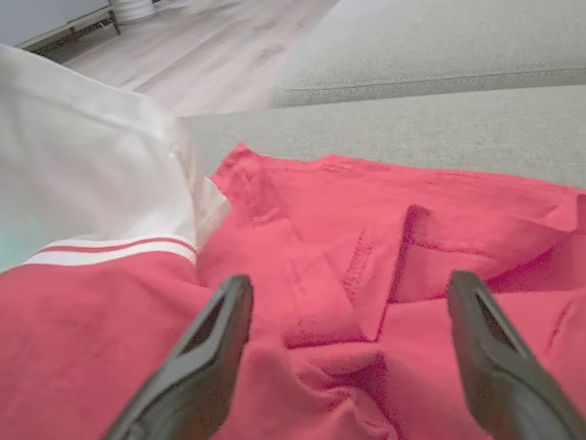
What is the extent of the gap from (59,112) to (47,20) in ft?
8.756

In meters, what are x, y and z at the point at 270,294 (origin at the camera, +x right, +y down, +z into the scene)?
(-0.008, 0.026, 0.165)

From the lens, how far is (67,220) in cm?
21.1

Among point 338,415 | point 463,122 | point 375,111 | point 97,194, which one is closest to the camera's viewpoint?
point 338,415

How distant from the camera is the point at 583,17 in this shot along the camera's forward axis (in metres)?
0.518

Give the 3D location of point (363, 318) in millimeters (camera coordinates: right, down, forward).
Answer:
(22, 32, 151)

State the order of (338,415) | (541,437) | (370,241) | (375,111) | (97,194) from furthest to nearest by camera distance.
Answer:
1. (375,111)
2. (97,194)
3. (370,241)
4. (338,415)
5. (541,437)

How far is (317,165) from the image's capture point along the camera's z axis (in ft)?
0.869

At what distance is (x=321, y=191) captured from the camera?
0.240m

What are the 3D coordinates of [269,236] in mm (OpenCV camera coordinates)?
(-9, 7, 204)

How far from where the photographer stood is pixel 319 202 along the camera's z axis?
232 millimetres

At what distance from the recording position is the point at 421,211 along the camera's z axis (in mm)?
189

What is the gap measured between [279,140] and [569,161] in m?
0.182

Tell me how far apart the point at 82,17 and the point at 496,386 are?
3.053m

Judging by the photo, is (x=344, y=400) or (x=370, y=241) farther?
(x=370, y=241)

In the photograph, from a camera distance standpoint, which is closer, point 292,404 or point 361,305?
point 292,404

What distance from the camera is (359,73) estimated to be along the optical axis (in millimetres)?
558

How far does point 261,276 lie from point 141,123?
82mm

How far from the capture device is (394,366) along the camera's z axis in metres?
0.129

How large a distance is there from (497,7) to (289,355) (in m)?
0.592

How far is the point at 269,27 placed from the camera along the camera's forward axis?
2403 mm

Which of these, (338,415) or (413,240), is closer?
(338,415)

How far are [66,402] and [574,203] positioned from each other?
188 mm
